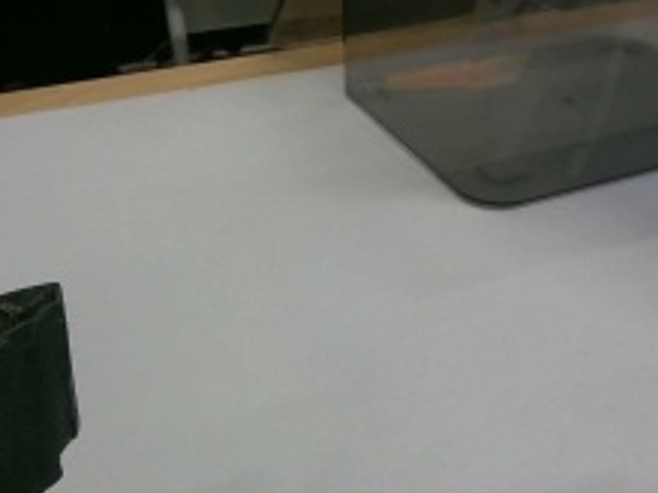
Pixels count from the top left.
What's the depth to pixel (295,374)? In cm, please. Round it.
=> 22
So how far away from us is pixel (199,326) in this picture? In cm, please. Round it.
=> 24
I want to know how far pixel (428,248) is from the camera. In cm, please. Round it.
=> 27
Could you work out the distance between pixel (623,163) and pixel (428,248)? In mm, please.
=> 109
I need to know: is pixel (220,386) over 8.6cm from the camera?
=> yes
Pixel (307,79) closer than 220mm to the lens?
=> no
